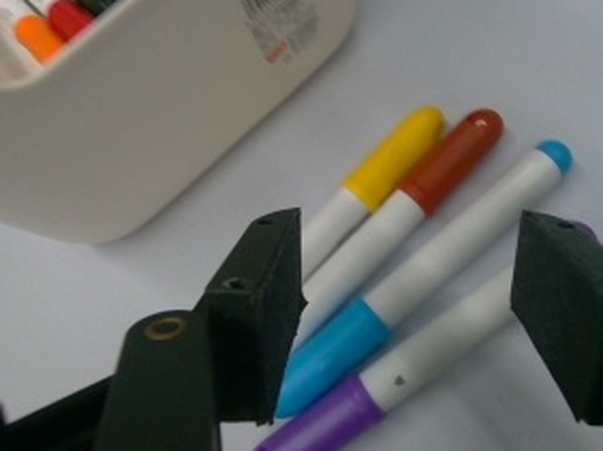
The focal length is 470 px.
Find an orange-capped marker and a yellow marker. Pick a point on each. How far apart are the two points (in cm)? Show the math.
Orange-capped marker: at (435, 178), depth ≈ 16.9 cm
Yellow marker: at (368, 184), depth ≈ 17.1 cm
Gap in the image plane ≈ 2.4 cm
Depth gap = 17.1 - 16.9 = 0.2 cm
Distance = √(gap in the image plane² + depth gap²) = √(2.4² + 0.2²) = 2.4 cm
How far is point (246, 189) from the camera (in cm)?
19.6
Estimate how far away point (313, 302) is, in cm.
16.0
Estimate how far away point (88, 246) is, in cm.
20.0
